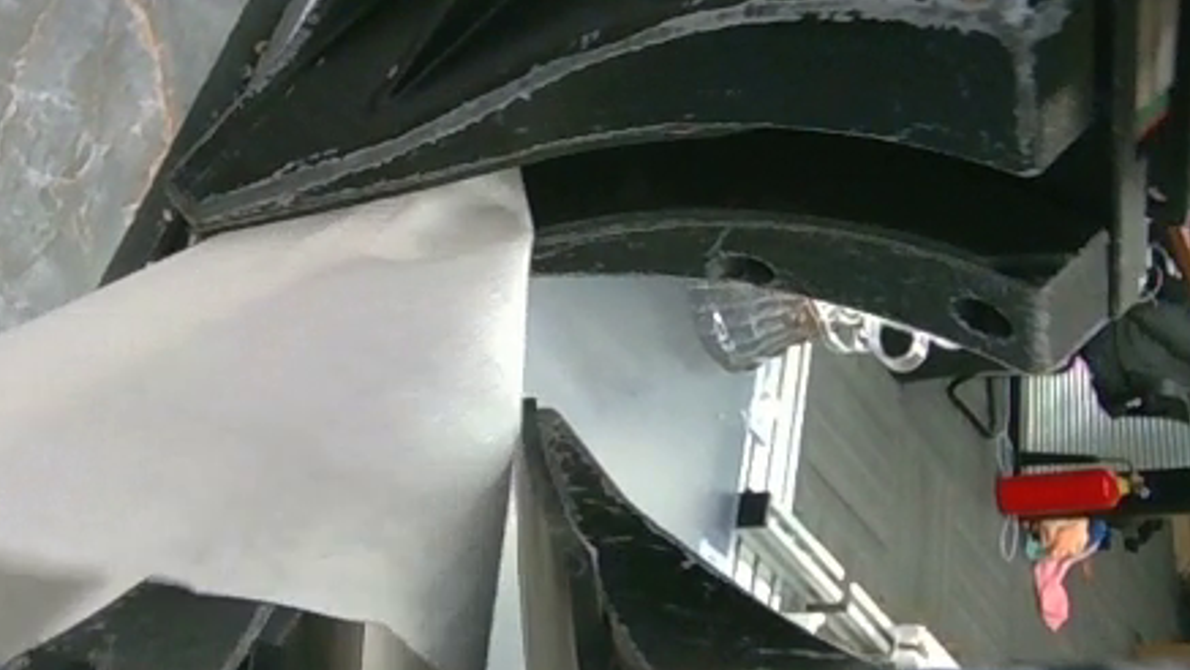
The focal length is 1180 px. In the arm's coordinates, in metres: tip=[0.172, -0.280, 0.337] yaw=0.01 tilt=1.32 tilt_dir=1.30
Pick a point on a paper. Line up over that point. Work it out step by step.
Paper: pixel (230, 434)
Going straight down, the gripper lands at: (440, 419)
Gap right in the picture ≈ -0.027 m
Gap up in the picture ≈ -0.005 m
Picture right, in the arm's axes = (cos(yaw), sin(yaw)) = (cos(0.01), sin(0.01)) = (1.000, 0.010)
Picture up, in the arm's axes = (-sin(yaw), cos(yaw)) = (-0.010, 1.000)
Move = gap right × picture right + gap up × picture up = -0.027 × (1.000, 0.010) + (-0.005) × (-0.010, 1.000) = (-0.027, -0.005) m
Target = tip + move = (0.172, -0.280) + (-0.027, -0.005) = (0.145, -0.285) m
Distance to move = √((-0.027)² + (-0.005)²) = 0.027 m
Lined up to begin with (within 0.02 m)? 0.027 ≥ 0.02, so no
